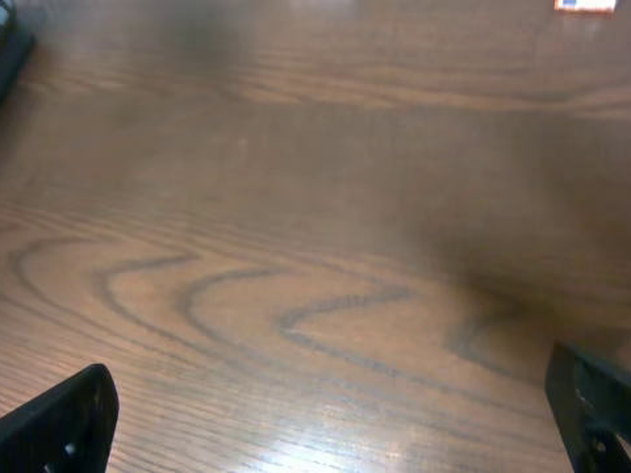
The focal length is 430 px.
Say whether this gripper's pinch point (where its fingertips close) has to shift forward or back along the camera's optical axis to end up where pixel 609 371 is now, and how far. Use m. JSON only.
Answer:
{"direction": "back", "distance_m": 0.018}

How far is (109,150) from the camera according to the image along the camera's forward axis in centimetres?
47.5

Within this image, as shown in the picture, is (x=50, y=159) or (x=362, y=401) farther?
(x=50, y=159)

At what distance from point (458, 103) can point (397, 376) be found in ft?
0.83

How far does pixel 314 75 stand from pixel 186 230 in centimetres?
20.9

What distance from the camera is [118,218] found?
43.6cm

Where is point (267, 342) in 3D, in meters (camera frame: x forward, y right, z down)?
(0.351, -0.039, 0.087)

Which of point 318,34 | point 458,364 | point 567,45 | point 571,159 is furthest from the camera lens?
point 318,34

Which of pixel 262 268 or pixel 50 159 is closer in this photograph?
pixel 262 268

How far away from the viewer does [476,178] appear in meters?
0.36

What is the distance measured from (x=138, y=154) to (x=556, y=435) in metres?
0.46

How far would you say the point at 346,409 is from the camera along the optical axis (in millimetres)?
317

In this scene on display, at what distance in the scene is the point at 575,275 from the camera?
12.46 inches

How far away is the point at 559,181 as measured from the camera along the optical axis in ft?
1.14

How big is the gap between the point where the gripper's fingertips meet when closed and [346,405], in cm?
24.2

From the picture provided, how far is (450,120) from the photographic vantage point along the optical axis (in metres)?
0.39

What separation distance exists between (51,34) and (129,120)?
231mm

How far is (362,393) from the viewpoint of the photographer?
31.9 cm

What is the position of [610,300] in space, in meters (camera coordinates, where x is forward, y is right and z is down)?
(0.304, 0.213, 0.046)

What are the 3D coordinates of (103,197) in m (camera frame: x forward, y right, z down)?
(0.451, -0.225, -0.041)

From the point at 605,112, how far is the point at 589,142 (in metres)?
0.03

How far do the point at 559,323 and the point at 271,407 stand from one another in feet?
0.73

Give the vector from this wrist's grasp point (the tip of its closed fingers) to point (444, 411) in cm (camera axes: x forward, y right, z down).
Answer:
(20.7, 9.2, 9.0)

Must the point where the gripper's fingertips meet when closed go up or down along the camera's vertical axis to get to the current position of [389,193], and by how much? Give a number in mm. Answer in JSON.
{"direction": "up", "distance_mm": 72}

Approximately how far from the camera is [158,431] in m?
0.34

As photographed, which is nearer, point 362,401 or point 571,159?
point 362,401

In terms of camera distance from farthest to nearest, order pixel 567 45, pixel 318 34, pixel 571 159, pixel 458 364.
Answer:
pixel 318 34 → pixel 567 45 → pixel 571 159 → pixel 458 364
